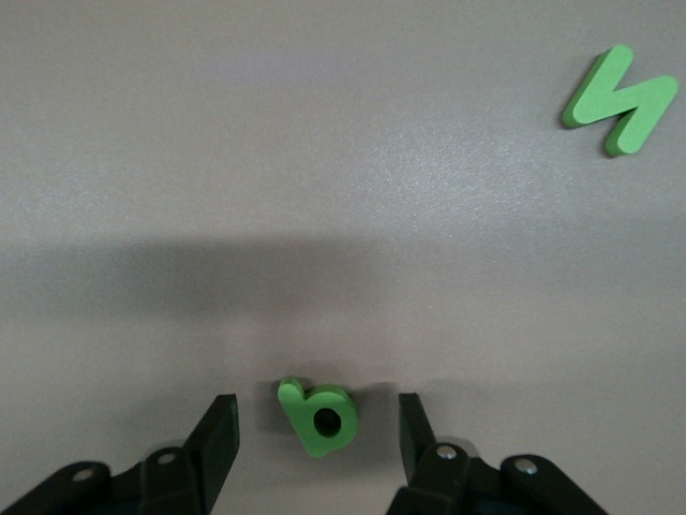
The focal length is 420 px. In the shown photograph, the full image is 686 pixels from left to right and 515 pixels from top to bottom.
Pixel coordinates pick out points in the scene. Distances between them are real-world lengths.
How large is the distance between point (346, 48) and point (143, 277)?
11.8cm

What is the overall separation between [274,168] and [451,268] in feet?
0.259

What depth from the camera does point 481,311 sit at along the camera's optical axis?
164 mm

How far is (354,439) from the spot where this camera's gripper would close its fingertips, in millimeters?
20

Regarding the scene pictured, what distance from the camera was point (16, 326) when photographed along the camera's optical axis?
16.3 cm

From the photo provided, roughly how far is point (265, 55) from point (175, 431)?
0.153m

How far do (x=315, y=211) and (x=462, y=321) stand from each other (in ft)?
0.237

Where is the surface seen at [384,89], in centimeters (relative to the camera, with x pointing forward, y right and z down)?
(15.8, 1.5, -6.5)

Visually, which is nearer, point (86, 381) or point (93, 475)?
point (93, 475)

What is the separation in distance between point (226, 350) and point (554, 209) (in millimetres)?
141

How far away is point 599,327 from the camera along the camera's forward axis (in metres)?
0.165

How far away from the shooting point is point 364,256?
0.162 metres

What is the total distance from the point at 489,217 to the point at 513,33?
0.070 m

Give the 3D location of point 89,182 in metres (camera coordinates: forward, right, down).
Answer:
(0.159, -0.099, -0.030)

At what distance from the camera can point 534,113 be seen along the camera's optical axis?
0.159m

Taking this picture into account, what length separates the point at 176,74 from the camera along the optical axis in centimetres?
15.7

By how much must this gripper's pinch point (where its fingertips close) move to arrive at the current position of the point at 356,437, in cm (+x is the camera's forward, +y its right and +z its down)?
(0.4, 1.5, 1.2)

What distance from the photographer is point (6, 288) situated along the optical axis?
0.162 meters

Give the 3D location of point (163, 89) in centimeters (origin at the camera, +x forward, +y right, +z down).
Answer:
(15.7, -6.9, -6.5)

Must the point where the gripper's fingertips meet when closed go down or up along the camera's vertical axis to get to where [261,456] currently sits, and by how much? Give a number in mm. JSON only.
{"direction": "down", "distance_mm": 21}

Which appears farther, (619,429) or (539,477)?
(619,429)

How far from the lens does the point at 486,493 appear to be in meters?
0.102

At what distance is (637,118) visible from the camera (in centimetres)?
15.2

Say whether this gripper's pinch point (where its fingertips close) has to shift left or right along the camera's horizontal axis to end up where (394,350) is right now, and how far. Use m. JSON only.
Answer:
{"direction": "right", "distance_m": 0.031}

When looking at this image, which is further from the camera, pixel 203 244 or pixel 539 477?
pixel 203 244
